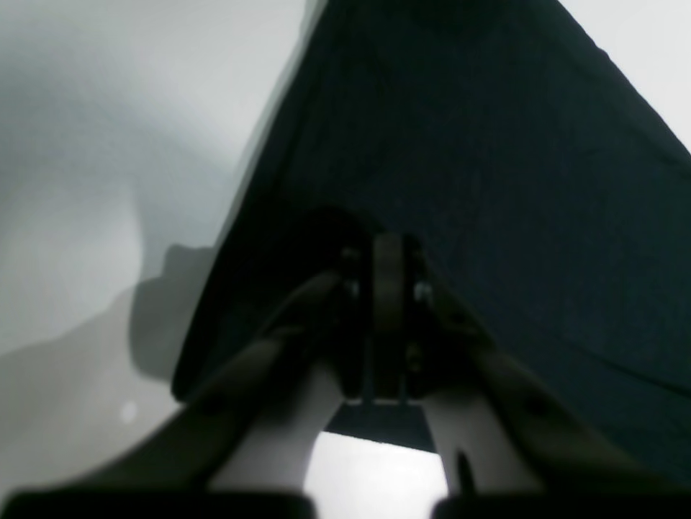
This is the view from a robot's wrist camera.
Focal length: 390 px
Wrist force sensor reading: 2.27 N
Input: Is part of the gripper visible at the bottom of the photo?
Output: Yes, the dark, blurry gripper can be seen at the bottom.
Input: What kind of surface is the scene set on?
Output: The scene is set on a plain, pale white or grey surface.
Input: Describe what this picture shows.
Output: A dark piece of fabric lies on a pale surface, with a blurry black gripper reaching over it from the bottom of the view.
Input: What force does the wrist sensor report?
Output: 2.27 N
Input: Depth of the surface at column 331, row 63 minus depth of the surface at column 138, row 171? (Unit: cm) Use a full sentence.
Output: Behind the surface at column 138, row 171, at a greater camera distance, sits the surface at column 331, row 63, by 3.5 cm.
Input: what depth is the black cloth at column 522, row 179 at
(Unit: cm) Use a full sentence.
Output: From the viewpoint of this photo, the black cloth at column 522, row 179 is 25.7 cm away.
